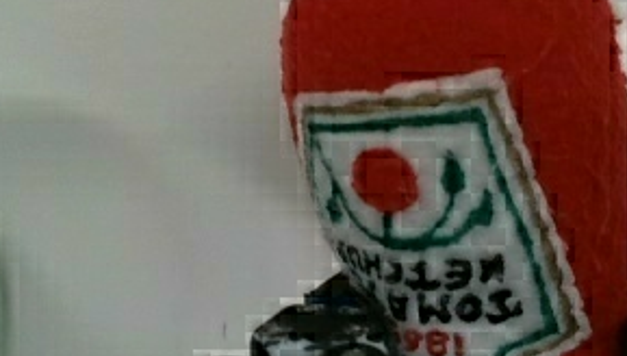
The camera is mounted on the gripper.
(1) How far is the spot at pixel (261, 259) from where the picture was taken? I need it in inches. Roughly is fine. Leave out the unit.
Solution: 8
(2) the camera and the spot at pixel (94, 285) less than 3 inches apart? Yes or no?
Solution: No
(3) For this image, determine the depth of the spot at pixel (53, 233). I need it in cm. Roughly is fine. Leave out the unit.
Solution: 20
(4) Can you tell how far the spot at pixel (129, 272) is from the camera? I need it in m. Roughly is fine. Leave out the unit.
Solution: 0.20
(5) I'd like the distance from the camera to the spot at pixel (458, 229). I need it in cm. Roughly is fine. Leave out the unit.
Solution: 13
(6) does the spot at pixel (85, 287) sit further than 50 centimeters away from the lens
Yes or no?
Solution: No
